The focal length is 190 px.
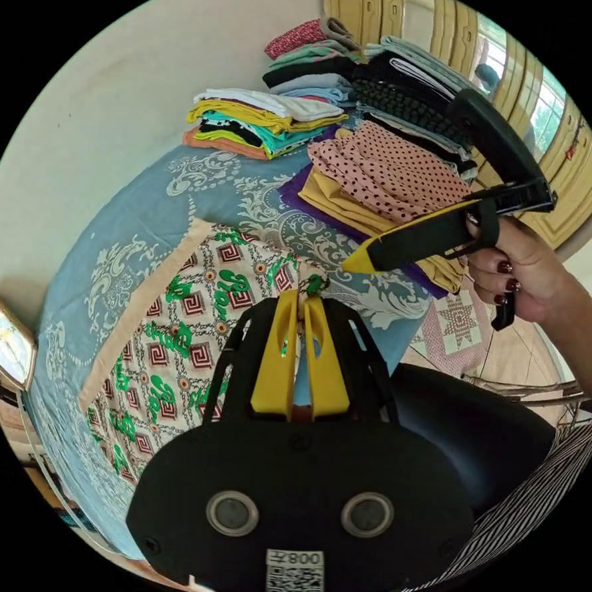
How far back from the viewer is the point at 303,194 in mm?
345

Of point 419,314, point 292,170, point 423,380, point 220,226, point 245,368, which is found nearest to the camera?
point 245,368

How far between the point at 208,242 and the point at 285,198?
0.184m

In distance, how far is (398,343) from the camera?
10.27 inches

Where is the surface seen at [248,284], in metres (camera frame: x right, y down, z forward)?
(-0.078, -0.020, 0.301)

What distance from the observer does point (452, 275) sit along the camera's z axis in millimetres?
249

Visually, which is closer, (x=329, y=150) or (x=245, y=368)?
(x=245, y=368)

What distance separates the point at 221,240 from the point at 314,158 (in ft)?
0.851

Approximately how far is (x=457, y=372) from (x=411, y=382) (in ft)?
3.114

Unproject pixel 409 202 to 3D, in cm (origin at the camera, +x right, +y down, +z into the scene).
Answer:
(20.7, -17.2, 28.4)

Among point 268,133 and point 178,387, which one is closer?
point 178,387

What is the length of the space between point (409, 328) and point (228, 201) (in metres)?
0.452

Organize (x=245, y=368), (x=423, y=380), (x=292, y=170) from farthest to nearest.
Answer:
(x=292, y=170), (x=423, y=380), (x=245, y=368)

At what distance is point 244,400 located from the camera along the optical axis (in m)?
0.061

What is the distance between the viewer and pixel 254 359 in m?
0.077

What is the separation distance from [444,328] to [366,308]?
3.037ft

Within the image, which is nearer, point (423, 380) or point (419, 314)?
point (423, 380)

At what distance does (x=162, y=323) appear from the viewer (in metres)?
0.283

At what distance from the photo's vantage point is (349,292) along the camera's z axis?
29.1 cm

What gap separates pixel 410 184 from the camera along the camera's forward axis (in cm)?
30.0

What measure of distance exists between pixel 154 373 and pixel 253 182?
464mm

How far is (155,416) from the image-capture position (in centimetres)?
22.3

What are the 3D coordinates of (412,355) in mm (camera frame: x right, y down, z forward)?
(592, 301, 817)
